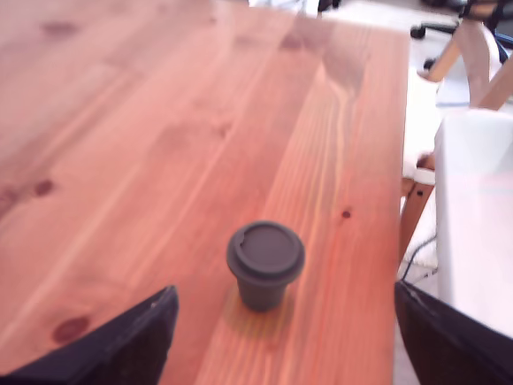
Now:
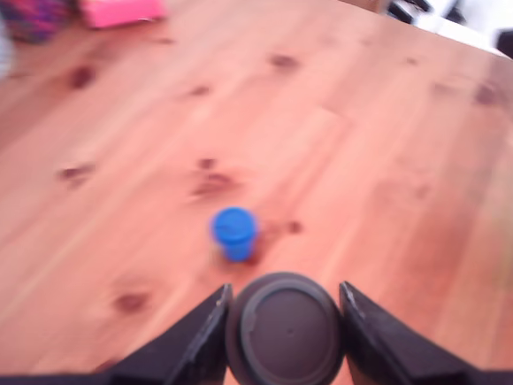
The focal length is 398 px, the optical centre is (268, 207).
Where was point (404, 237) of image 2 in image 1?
[199, 177]
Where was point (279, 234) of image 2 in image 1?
[16, 200]
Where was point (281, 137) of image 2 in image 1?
[42, 95]
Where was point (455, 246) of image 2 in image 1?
[262, 177]
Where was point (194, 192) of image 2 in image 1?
out of view
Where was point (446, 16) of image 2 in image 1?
hidden
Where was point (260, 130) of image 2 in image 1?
[14, 91]
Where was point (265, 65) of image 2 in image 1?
[34, 31]
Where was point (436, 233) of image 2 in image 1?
[239, 167]
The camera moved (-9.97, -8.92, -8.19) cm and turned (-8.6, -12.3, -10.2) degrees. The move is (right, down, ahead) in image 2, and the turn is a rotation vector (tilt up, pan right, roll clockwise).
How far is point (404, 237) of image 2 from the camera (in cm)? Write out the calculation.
Same point in image 1: (199, 177)
Lens distortion: small
With the camera's turn undone = (199, 177) rotated by (8.6, 12.3, 10.2) degrees = (296, 112)
Shift in y = 112 - 237 = -125 px
Pixels from centre = 112 - 207 = -95 px
Depth = (focal length * move down - pixels from centre * move ahead) / shift = (398 * (-8.92) - (-95) * (-8.19)) / (-125) = (-3550.16 - 778.05) / (-125) = -4328.21 / (-125) = 34.6 cm
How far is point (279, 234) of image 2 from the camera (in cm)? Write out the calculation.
Same point in image 1: (16, 200)
Lens distortion: small
With the camera's turn undone = (16, 200) rotated by (8.6, 12.3, 10.2) degrees = (128, 109)
Shift in x = 128 - 279 = -151 px
Pixels from centre = 128 - 268 = -140 px
Depth = (focal length * move right - pixels from centre * move ahead) / shift = (398 * (-9.97) - (-140) * (-8.19)) / (-151) = (-3968.06 - 1146.6) / (-151) = -5114.66 / (-151) = 33.9 cm
